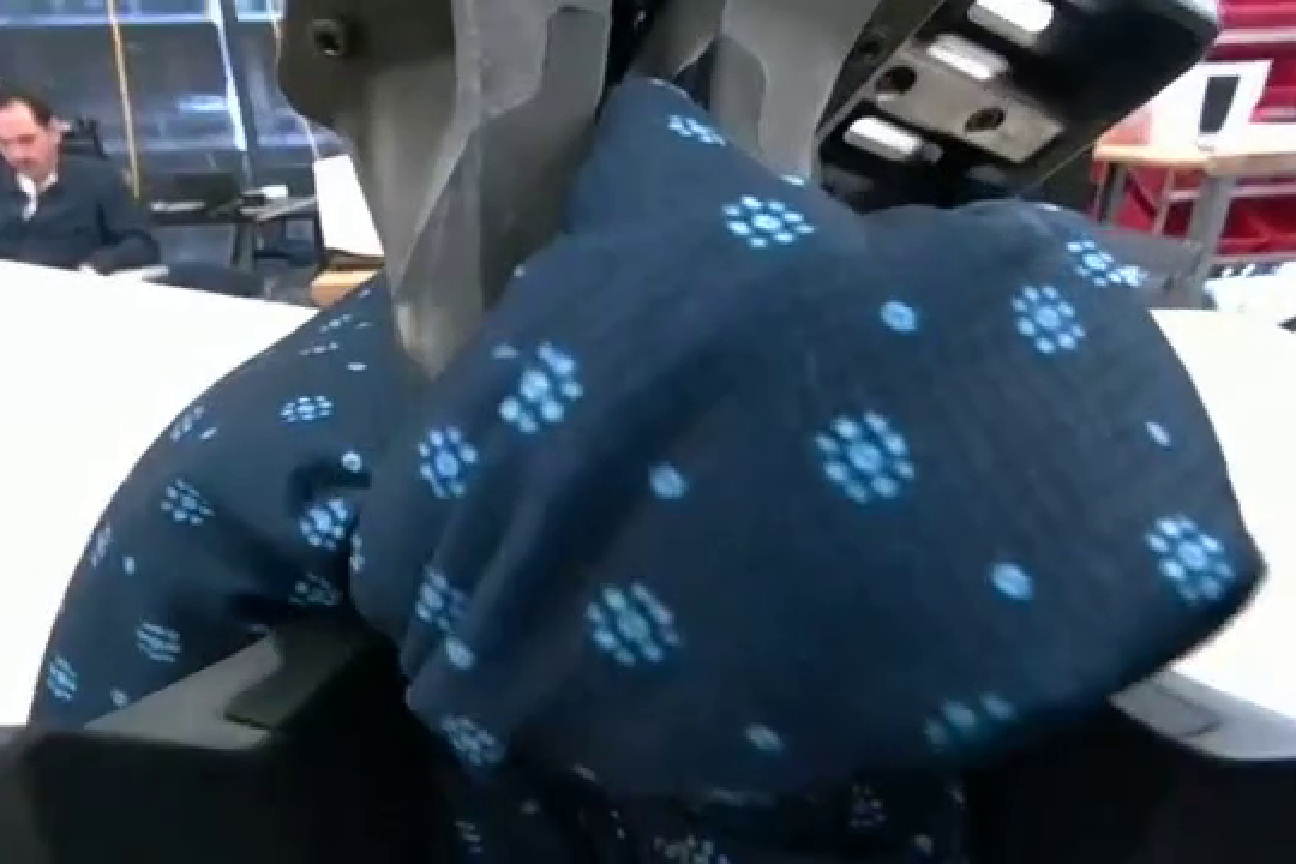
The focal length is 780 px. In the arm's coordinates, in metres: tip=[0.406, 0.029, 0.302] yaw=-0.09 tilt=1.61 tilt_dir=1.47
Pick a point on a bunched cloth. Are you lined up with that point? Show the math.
Bunched cloth: pixel (778, 481)
Spot straight below the gripper: (662, 574)
Offset right in the image ~ 0.009 m
Offset up in the image ~ -0.040 m (measured parallel to the ground, though from here the point appears above the landing spot)
Image right, in the arm's axes = (cos(yaw), sin(yaw)) = (cos(-0.09), sin(-0.09)) = (0.996, -0.090)
Image up, in the arm's axes = (-sin(yaw), cos(yaw)) = (0.090, 0.996)
Move = offset right * image right + offset up * image up = 0.009 * (0.996, -0.090) + (-0.040) * (0.090, 0.996) = (0.005, -0.041) m
Goal = tip + move = (0.406, 0.029) + (0.005, -0.041) = (0.411, -0.012) m
Distance to move = sqrt(0.005**2 + (-0.041)**2) = 0.041 m
Lined up (within 0.02 m)? 0.041 >= 0.02, so no
